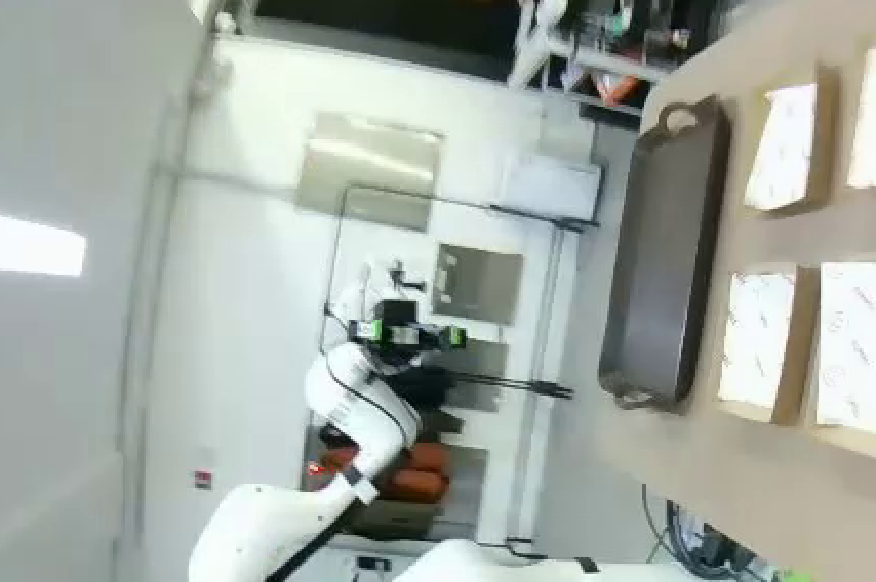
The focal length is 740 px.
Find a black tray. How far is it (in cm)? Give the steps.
Location: (678, 164)
Endpoints: (641, 405), (688, 106)
Apparent span = √((688 − 641)² + (405 − 106)²) = 303 px
Physical span ≈ 41.2 cm
Distance = focal length × physical span ÷ apparent span = 740 × 41.2 ÷ 303 = 100.6 cm
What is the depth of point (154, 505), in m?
3.937
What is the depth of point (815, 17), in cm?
66.5
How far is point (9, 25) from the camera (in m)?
1.748
